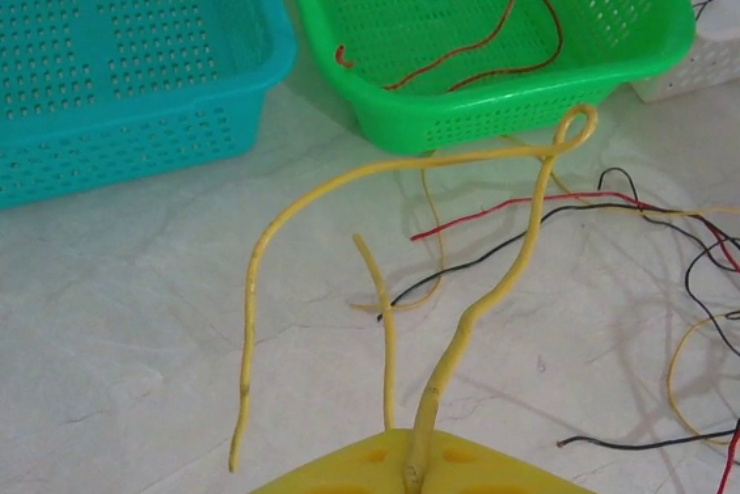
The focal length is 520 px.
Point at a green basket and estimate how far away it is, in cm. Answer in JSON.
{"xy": [407, 5], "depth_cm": 45.2}
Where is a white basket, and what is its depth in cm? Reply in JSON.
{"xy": [730, 49], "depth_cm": 39.0}
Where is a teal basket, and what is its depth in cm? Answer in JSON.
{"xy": [143, 55], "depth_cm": 39.8}
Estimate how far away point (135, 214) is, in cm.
34.9
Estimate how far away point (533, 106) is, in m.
0.354
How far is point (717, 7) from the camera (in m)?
0.502
